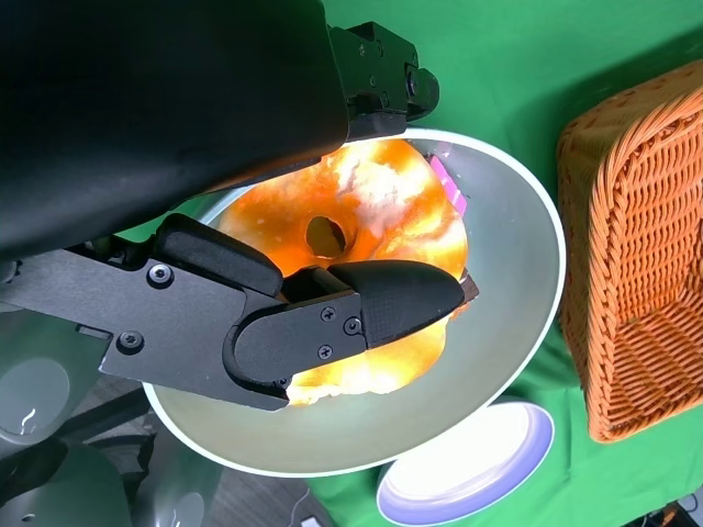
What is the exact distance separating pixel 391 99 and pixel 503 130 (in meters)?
0.15

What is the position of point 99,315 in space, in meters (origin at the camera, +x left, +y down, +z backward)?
(0.053, 0.010, -0.087)

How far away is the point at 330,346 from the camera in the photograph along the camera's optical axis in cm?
11.5

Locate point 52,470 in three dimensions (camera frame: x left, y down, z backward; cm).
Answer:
(23.9, 16.0, -33.0)

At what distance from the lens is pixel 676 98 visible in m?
0.19

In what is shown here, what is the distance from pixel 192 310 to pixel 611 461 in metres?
0.66

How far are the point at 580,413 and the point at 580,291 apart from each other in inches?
9.78

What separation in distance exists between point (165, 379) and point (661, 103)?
0.23 meters

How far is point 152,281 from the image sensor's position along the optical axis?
0.09 meters

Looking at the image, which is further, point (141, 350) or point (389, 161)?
point (389, 161)

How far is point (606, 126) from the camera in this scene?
231 mm

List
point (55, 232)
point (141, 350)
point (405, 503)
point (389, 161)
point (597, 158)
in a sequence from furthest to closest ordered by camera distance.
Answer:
point (405, 503), point (597, 158), point (389, 161), point (141, 350), point (55, 232)

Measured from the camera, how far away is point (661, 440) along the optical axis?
58.2cm

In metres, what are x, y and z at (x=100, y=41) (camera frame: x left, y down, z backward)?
(0.037, -0.032, -0.061)

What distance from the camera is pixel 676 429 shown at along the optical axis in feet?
1.89

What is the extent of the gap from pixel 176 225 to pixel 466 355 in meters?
0.22

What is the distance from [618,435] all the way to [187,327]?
1.242 ft

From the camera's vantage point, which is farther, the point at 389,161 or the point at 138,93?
the point at 389,161

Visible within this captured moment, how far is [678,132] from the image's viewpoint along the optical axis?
196mm

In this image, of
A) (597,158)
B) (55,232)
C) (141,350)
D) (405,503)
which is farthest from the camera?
(405,503)

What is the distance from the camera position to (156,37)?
0.07 metres

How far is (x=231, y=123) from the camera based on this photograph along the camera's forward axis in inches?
2.98

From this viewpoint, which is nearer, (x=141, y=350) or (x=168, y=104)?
(x=168, y=104)
